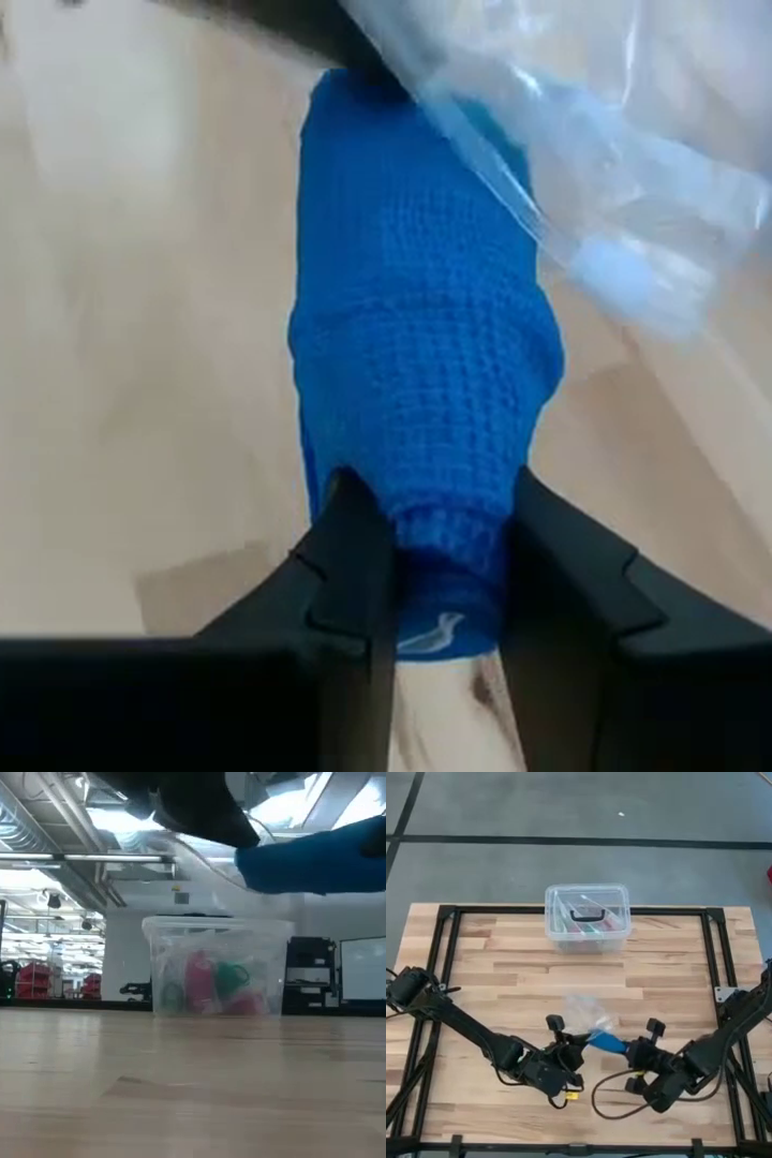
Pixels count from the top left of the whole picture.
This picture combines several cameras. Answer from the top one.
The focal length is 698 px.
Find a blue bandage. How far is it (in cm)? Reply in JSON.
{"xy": [421, 354], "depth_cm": 9.9}
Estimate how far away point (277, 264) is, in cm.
29.5
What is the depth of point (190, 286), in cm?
28.1
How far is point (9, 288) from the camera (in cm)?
26.3
